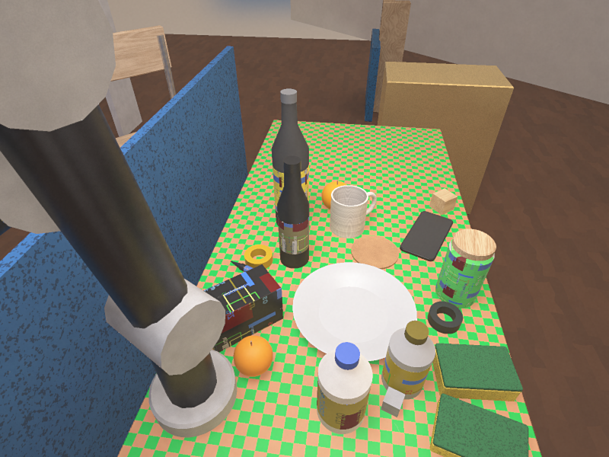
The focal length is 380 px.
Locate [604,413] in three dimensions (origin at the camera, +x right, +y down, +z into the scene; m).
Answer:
(0.930, 0.573, 1.190)

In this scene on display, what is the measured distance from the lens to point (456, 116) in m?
1.652

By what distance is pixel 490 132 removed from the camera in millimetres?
1676

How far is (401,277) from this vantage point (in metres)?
0.753

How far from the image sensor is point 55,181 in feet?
0.864

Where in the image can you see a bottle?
(293, 217)

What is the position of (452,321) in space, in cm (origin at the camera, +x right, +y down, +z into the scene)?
(25.1, 15.8, 65.0)

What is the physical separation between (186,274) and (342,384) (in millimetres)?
629

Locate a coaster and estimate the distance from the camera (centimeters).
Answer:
(374, 251), 80.5 centimeters

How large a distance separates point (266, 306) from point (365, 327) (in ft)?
0.574

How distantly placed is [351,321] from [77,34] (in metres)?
0.567

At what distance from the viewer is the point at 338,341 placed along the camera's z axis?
2.082ft

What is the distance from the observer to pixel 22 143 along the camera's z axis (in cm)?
24.1

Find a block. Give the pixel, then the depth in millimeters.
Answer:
(443, 201), 886 millimeters

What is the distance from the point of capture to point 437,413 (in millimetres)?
531

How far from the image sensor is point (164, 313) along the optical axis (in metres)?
0.394

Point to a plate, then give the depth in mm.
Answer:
[352,308], 691 mm

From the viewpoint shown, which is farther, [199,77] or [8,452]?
[199,77]

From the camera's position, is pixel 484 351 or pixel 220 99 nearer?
pixel 484 351

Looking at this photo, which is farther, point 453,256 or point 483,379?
point 453,256

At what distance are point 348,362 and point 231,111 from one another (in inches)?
38.83
